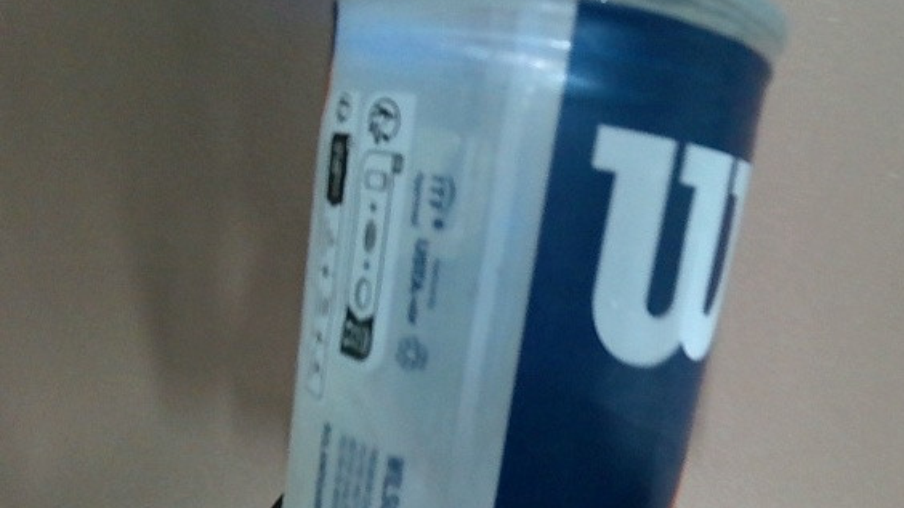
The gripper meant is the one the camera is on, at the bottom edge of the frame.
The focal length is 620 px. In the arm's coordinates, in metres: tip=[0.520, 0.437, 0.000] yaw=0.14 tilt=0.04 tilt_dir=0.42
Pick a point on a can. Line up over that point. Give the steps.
Can: at (513, 327)
Spot straight below the gripper: (476, 493)
Gap right in the image ≈ 0.007 m
Gap up in the image ≈ 0.062 m
Image right, in the arm's axes = (cos(yaw), sin(yaw)) = (cos(0.14), sin(0.14)) = (0.990, 0.140)
Image up, in the arm's axes = (-sin(yaw), cos(yaw)) = (-0.140, 0.990)
Move = gap right × image right + gap up × image up = 0.007 × (0.990, 0.140) + 0.062 × (-0.140, 0.990) = (-0.002, 0.062) m
New position = tip + move = (0.520, 0.437) + (-0.002, 0.062) = (0.518, 0.499) m
Distance to move = √((-0.002)² + 0.062²) = 0.062 m
Lined up before moving (within 0.02 m)? 0.062 ≥ 0.02, so no
